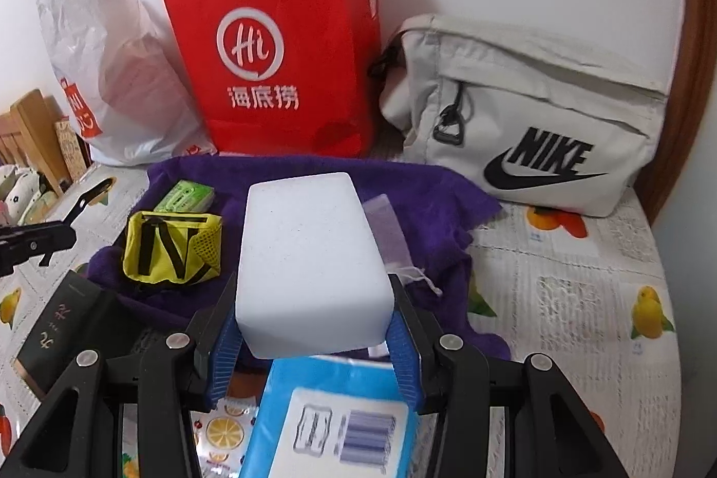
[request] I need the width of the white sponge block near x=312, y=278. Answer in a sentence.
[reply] A grasp on the white sponge block near x=312, y=278 requires a jaw opening of about 4.9 cm.
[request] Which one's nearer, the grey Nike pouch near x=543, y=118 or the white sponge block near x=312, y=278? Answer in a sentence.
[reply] Between the white sponge block near x=312, y=278 and the grey Nike pouch near x=543, y=118, the nearer to the camera turns out to be the white sponge block.
